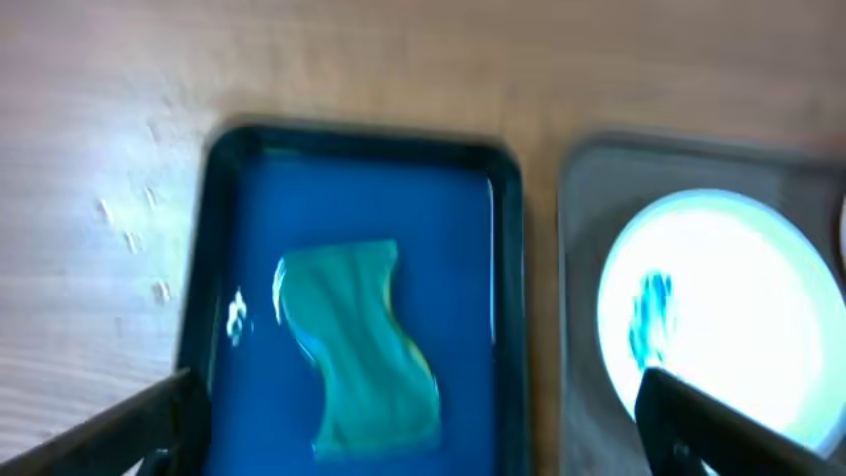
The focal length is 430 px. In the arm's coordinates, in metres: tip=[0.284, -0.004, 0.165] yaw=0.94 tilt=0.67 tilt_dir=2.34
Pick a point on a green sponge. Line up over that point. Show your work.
Green sponge: pixel (333, 278)
Where the gripper would land: (384, 350)
Offset right in the picture ≈ -0.031 m
Offset up in the picture ≈ 0.041 m
Picture right, in the arm's axes = (cos(yaw), sin(yaw)) = (cos(0.94), sin(0.94)) = (0.590, 0.808)
Picture up, in the arm's axes = (-sin(yaw), cos(yaw)) = (-0.808, 0.590)
Move = offset right * picture right + offset up * picture up = -0.031 * (0.590, 0.808) + 0.041 * (-0.808, 0.590) = (-0.051, -0.001) m
New position = tip + move = (0.284, -0.004) + (-0.051, -0.001) = (0.233, -0.005) m
Length of the move = sqrt((-0.051)^2 + (-0.001)^2) = 0.051 m
Lined up before the move (within 0.02 m)? 0.051 >= 0.02, so no
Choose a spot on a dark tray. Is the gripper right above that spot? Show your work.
Dark tray: pixel (312, 185)
Where the gripper would land: (384, 350)
Offset right in the picture ≈ -0.049 m
Offset up in the picture ≈ 0.104 m
Picture right, in the arm's axes = (cos(yaw), sin(yaw)) = (cos(0.94), sin(0.94)) = (0.590, 0.808)
Picture up, in the arm's axes = (-sin(yaw), cos(yaw)) = (-0.808, 0.590)
Move = offset right * picture right + offset up * picture up = -0.049 * (0.590, 0.808) + 0.104 * (-0.808, 0.590) = (-0.113, 0.022) m
New position = tip + move = (0.284, -0.004) + (-0.113, 0.022) = (0.171, 0.018) m
Length of the move = sqrt((-0.113)^2 + 0.022^2) = 0.115 m
Lined up (within 0.02 m)? 0.115 >= 0.02, so no
